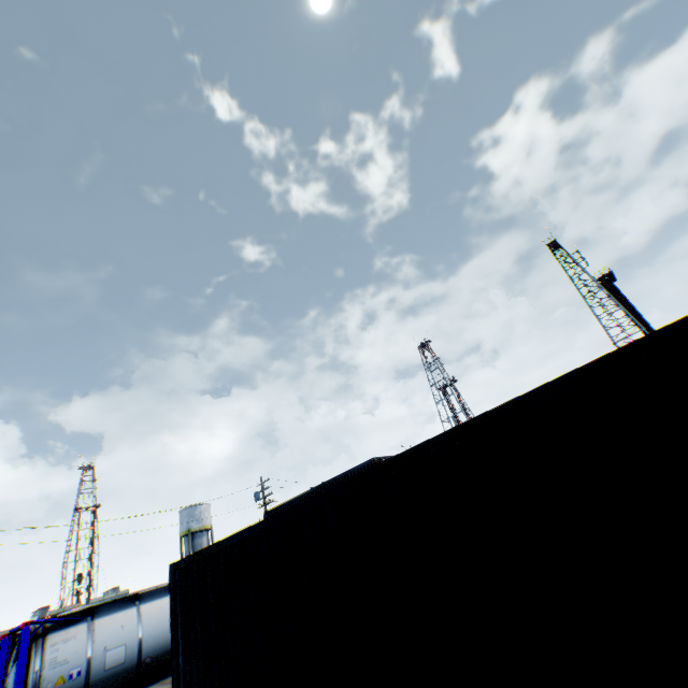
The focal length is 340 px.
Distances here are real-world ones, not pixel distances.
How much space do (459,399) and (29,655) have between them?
71.2 meters

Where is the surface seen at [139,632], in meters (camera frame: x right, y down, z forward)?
(-7.46, 10.52, 12.54)

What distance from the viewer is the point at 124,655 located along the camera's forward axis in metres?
12.0

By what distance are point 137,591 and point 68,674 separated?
8.55 ft

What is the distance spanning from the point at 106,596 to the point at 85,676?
83.3 metres

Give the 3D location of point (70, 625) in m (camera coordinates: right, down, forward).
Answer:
(-9.33, 9.58, 11.73)

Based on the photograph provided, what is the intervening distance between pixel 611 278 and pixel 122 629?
223 feet

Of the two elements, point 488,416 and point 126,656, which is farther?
point 126,656

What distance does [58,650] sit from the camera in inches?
437

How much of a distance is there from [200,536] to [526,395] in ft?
180

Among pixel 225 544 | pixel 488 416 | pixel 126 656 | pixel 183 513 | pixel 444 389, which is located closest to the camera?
pixel 488 416

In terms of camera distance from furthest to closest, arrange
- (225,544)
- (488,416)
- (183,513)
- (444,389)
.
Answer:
1. (444,389)
2. (183,513)
3. (225,544)
4. (488,416)

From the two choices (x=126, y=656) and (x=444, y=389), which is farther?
(x=444, y=389)

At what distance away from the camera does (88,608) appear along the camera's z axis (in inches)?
489

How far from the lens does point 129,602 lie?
42.9 ft

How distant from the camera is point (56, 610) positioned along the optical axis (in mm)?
65438

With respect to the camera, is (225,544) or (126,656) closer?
(225,544)

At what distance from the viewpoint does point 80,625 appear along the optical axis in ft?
38.8

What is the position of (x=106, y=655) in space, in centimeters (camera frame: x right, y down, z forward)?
(-807, 1060, 1172)

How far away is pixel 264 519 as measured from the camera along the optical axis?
582 centimetres

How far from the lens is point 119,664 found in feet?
38.9

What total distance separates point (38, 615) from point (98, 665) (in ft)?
277

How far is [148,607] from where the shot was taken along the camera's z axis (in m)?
13.2
